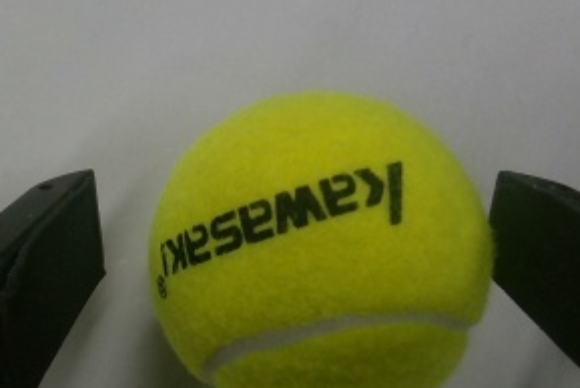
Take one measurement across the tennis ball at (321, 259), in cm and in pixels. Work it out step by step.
Physical size ≈ 5.1 cm
Opposite edges: (151, 259), (492, 259)
Apparent size = 492 − 151 = 341 px
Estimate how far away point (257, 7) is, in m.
0.15
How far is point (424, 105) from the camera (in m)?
0.15
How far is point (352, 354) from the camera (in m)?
0.06
